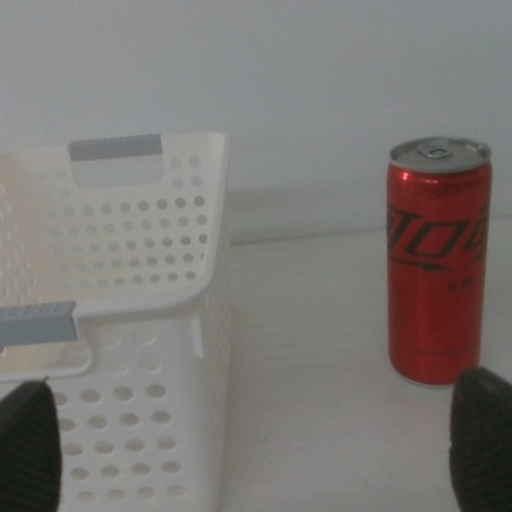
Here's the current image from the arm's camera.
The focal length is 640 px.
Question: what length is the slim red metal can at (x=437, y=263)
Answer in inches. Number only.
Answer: 5.9

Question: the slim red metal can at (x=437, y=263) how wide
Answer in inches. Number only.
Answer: 2.1

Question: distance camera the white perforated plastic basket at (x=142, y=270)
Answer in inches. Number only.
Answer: 21.1

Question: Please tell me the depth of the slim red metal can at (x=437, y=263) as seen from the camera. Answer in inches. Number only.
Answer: 13.9

